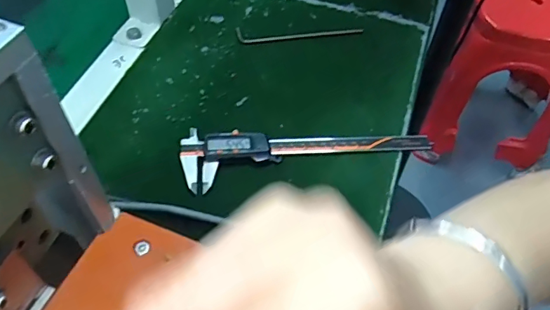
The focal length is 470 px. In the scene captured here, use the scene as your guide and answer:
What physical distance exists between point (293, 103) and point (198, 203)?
151 mm

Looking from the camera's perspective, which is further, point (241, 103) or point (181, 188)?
point (241, 103)

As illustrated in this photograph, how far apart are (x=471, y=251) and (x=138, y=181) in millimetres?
314

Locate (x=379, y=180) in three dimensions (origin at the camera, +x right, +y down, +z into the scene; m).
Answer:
(0.095, 0.023, 0.432)

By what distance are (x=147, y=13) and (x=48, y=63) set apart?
12.1 cm

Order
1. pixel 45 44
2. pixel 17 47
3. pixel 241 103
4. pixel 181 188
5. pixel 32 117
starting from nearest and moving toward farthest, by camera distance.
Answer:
pixel 17 47 → pixel 32 117 → pixel 181 188 → pixel 241 103 → pixel 45 44

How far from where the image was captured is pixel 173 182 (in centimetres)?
42.6

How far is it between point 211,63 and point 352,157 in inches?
7.63

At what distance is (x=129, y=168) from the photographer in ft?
1.42

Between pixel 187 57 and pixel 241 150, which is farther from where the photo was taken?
pixel 187 57

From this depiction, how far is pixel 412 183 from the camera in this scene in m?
1.37

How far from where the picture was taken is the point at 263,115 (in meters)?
0.48

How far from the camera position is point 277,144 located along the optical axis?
0.45 metres

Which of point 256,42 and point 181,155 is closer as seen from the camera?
point 181,155

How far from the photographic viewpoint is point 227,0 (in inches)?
23.21

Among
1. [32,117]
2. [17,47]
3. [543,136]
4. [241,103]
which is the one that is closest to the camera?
[17,47]

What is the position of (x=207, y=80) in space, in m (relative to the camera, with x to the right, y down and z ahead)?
(-0.071, -0.079, 0.505)

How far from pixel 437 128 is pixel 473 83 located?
0.549 feet

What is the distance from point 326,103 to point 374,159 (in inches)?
3.49

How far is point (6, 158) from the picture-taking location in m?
0.19

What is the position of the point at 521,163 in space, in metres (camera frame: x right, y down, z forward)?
(0.666, 0.023, 1.281)

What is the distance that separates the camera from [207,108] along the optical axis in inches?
18.92

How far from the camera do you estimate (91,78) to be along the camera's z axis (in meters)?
0.50
